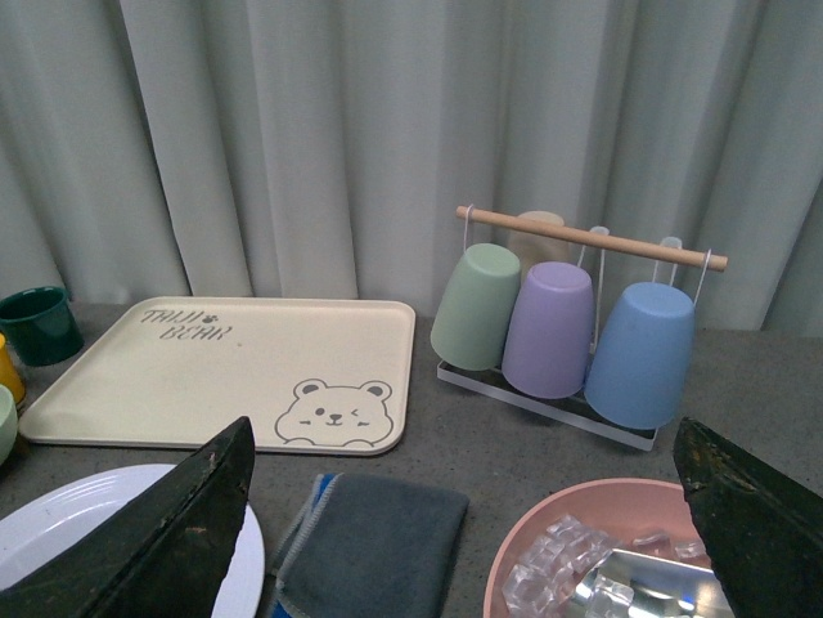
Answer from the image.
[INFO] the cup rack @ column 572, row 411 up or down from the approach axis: down
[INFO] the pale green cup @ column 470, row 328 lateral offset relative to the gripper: 4.5 centimeters to the right
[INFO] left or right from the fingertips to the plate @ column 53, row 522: left
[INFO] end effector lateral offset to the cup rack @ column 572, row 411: 14.8 centimeters to the right
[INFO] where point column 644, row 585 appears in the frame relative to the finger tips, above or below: below
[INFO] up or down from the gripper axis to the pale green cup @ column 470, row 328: down
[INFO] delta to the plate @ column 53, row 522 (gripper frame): 28.4 centimeters to the left, 26.3 centimeters down and 18.1 centimeters forward
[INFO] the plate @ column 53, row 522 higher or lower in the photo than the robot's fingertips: lower
